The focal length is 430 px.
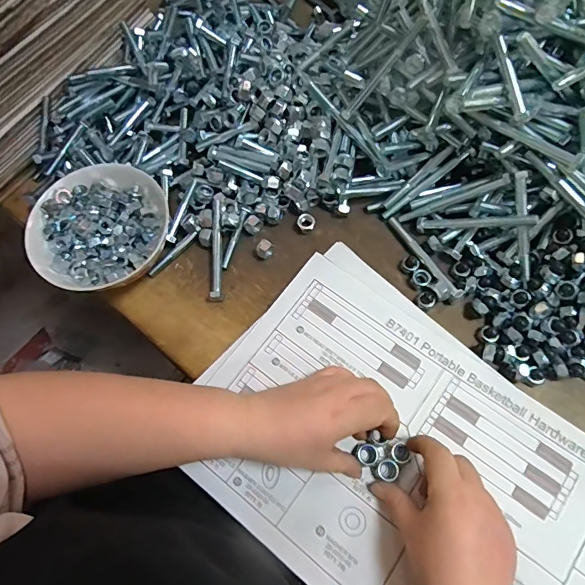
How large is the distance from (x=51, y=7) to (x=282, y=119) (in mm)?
257

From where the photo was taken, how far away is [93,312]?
104.4 centimetres

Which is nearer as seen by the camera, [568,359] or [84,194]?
[568,359]

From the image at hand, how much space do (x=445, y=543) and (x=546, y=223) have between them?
0.286m

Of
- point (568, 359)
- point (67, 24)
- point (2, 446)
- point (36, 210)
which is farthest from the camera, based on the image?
point (67, 24)

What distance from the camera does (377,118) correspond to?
0.447m

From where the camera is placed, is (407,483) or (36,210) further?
(36,210)

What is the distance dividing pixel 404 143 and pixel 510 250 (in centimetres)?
14.4

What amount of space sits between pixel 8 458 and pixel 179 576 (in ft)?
0.455

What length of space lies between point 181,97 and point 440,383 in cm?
41.2

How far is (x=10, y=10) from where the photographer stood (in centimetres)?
40.2

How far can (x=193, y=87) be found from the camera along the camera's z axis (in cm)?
51.0

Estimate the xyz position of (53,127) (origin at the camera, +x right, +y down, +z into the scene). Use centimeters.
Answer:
(-26.1, -18.0, 46.6)

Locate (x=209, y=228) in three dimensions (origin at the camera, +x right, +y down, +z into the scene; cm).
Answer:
(-8.5, -6.6, 43.7)

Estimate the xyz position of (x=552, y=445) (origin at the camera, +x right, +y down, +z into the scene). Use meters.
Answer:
(0.211, 0.124, 0.351)

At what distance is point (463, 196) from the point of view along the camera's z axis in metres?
0.420

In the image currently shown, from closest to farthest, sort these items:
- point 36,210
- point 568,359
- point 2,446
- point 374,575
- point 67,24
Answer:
point 2,446 → point 374,575 → point 568,359 → point 36,210 → point 67,24

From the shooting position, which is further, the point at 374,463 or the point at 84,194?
the point at 84,194

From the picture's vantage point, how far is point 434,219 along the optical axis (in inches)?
17.02

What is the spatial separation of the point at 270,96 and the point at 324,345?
0.260 meters

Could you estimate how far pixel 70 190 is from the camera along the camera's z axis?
41.9 centimetres

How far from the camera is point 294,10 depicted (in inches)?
22.27

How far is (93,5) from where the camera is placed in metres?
0.463
